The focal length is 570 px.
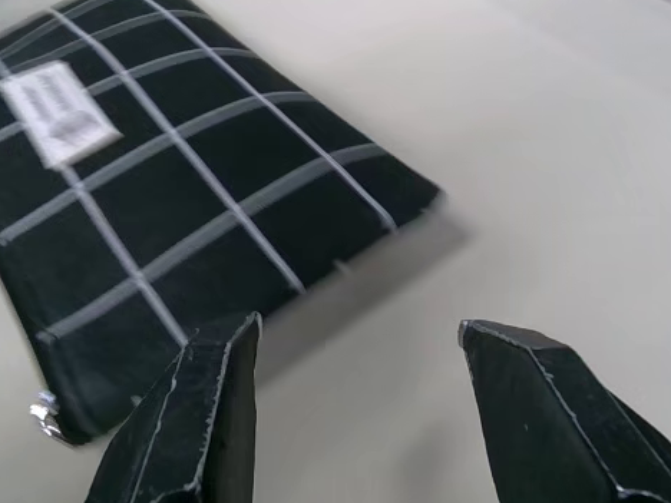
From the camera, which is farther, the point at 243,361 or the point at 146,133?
the point at 146,133

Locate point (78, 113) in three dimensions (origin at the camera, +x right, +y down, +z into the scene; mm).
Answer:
(-98, -52, 213)

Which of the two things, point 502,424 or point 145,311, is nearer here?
point 502,424

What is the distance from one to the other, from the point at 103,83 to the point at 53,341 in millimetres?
112

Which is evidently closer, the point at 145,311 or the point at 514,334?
the point at 514,334

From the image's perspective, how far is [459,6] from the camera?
0.282 metres

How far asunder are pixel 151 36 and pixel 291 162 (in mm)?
101

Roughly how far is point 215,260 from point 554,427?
12.1 cm

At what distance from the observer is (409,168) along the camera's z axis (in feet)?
0.653

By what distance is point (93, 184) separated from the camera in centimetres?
19.1

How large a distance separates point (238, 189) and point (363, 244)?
4.5cm

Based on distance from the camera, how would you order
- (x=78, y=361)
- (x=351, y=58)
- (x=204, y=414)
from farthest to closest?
1. (x=351, y=58)
2. (x=78, y=361)
3. (x=204, y=414)

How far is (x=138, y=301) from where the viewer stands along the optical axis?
164mm

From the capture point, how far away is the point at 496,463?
8.7 cm

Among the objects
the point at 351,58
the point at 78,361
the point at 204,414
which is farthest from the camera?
the point at 351,58

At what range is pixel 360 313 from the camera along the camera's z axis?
182mm

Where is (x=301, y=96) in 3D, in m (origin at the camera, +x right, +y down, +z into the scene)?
(-0.013, -0.059, 0.217)

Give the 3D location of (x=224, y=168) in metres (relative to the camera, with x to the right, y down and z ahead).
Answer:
(-0.037, -0.028, 0.190)

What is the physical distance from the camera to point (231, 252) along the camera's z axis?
171 millimetres

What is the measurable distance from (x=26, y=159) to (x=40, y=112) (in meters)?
0.025

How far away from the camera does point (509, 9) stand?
280mm

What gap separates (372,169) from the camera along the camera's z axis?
7.53 inches

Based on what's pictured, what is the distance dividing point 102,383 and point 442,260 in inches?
4.44
